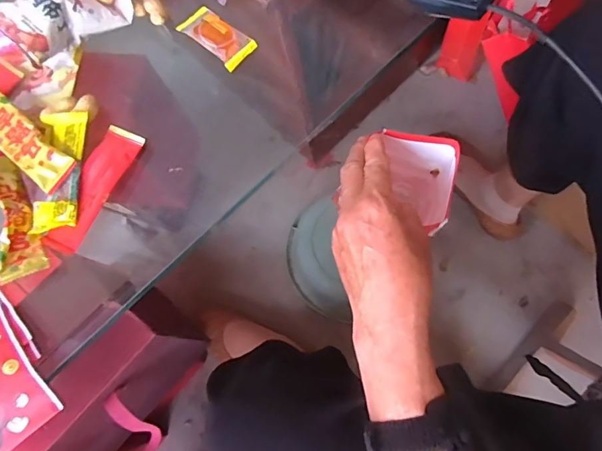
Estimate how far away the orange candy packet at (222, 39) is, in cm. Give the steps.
Endpoints: (190, 15), (245, 59)
True span ~ 6.2 cm
Apparent span = sqrt((245 - 190)**2 + (59 - 15)**2) = 70 px
Focal length ~ 440 px
Distance = focal length * true span / apparent span = 440 * 6.2 / 70 = 39.0 cm
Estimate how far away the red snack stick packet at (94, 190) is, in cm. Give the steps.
Endpoints: (129, 131), (53, 250)
True span ~ 11.3 cm
Apparent span = sqrt((129 - 53)**2 + (250 - 131)**2) = 141 px
Distance = focal length * true span / apparent span = 440 * 11.3 / 141 = 35.3 cm
